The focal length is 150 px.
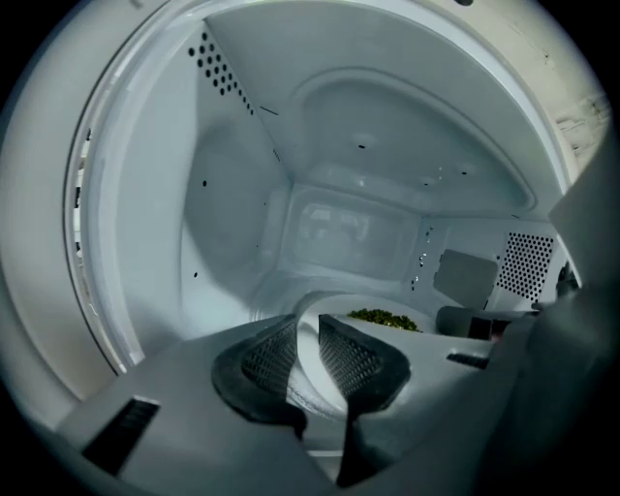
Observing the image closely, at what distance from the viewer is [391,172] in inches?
6.47

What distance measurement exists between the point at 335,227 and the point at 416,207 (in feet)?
0.529

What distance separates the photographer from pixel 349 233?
28.5 centimetres

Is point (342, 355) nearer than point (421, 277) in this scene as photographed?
Yes

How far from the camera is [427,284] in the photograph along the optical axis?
22.0 cm

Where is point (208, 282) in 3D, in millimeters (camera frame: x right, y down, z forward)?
(-86, 31, 109)

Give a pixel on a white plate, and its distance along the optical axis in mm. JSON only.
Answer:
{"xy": [336, 311], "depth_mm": 129}

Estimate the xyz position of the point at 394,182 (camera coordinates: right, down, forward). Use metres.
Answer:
(0.125, -0.094, 0.188)

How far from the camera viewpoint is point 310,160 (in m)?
0.172

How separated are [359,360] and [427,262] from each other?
264 mm

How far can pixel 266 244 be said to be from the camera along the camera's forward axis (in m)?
0.241

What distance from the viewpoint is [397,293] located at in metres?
0.279

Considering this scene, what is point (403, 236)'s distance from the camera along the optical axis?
0.898 feet

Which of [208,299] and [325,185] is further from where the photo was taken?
[325,185]

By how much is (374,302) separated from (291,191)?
22.6 cm

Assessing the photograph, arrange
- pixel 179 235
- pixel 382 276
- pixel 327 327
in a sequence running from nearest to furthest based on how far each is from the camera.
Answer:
pixel 179 235, pixel 327 327, pixel 382 276

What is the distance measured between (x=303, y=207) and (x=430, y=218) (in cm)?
25.5

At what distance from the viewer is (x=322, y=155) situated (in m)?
0.159
